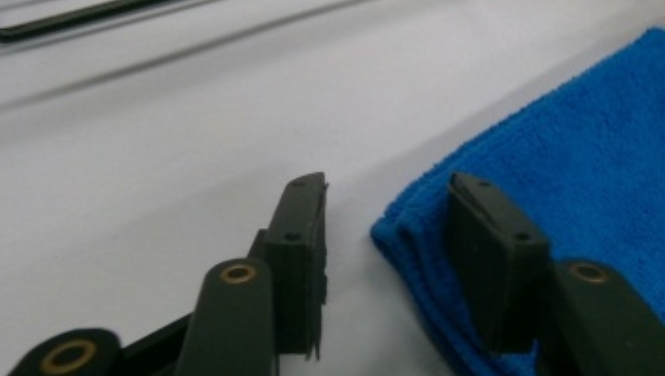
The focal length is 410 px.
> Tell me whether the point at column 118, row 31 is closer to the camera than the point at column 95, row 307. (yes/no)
no
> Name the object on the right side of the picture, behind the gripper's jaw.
A blue cloth
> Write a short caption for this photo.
A robot gripper with open black jaws reaches toward a folded blue cloth on a white surface.
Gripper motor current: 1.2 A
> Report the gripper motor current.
The gripper motor current is 1.2 A.
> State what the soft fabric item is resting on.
The blue cloth is resting on a white surface.
